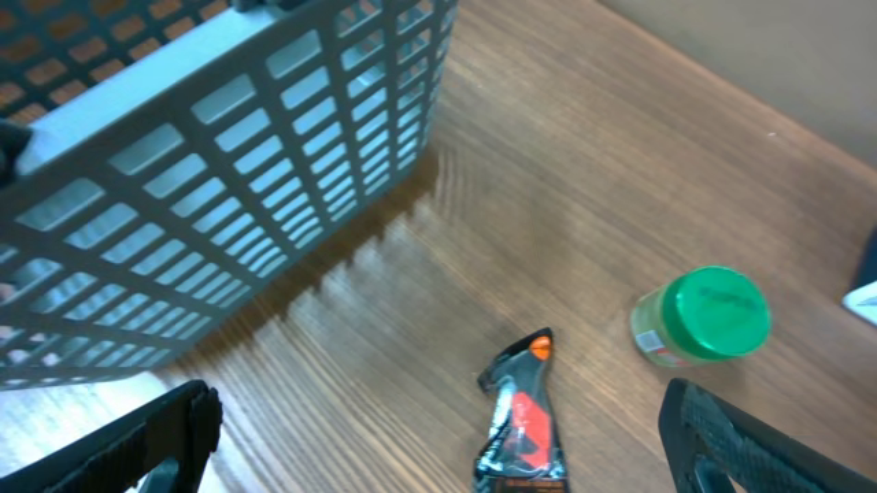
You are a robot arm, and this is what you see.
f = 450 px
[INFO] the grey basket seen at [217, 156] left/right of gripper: Left
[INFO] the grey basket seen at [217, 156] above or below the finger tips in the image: Above
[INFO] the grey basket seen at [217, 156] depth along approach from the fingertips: 13cm
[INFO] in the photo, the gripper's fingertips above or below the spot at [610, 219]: Below
